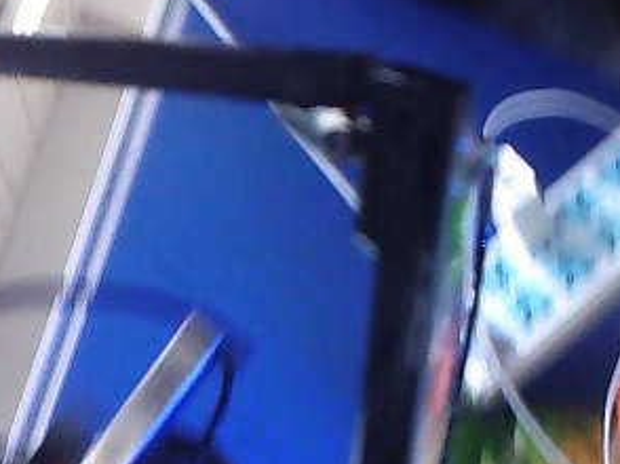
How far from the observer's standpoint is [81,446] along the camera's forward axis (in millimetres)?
232

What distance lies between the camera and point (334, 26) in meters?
0.805

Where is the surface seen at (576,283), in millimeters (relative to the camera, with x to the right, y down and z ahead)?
(198, 38, 695)

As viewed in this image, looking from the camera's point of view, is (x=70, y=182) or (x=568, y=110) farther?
(x=70, y=182)

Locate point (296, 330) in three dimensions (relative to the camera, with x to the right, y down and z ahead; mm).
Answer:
(-11, 76, 747)

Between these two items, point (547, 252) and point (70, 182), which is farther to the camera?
point (70, 182)

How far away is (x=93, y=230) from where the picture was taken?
0.733 meters

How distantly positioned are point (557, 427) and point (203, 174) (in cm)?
33.1

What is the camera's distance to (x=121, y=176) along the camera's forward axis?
2.446 ft

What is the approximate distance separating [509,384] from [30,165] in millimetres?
6579

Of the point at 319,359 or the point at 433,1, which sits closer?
the point at 433,1

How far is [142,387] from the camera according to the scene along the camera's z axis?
9.14 inches

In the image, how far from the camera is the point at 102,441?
9.03 inches

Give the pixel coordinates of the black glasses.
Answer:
(386, 344)

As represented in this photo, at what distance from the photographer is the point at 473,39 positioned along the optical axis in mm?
827

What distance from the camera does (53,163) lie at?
691.7cm

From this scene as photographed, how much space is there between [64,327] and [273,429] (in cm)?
16.8

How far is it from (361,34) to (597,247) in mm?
266
